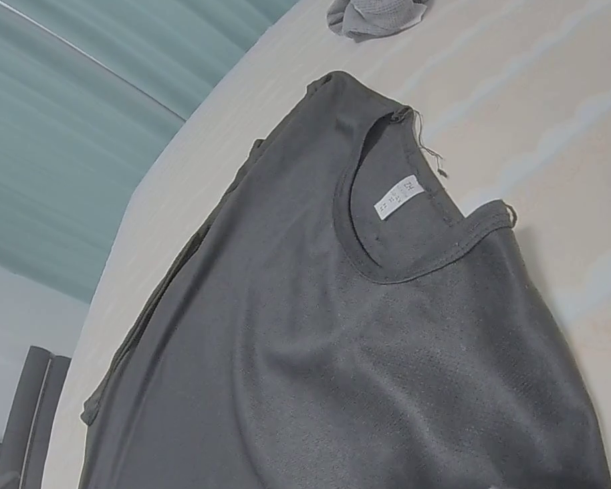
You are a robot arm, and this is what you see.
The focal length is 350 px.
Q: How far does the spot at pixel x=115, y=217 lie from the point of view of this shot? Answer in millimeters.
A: It's 1998mm away.
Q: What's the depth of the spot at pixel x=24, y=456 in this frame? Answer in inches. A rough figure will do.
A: Around 56in.
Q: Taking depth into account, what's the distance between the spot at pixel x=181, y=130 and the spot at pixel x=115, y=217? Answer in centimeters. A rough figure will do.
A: Roughly 97cm in a straight line.
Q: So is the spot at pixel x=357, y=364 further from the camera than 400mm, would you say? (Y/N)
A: N
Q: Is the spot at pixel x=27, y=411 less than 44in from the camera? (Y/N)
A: N
